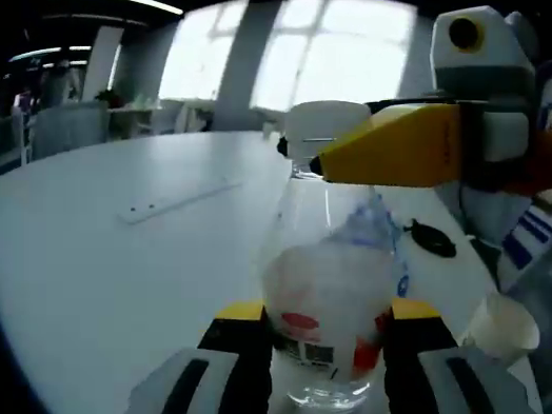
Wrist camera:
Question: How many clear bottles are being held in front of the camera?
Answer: There is one clear bottle.

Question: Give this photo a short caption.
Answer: Robot grippers at work over a white table

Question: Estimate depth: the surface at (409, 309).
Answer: About 8.1 centimetres.

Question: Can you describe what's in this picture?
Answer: Black and yellow grippers hold a clear plastic bottle with a white cap above a white table, with bright windows in the background.

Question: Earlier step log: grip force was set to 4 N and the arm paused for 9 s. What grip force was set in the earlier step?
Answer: 4 N

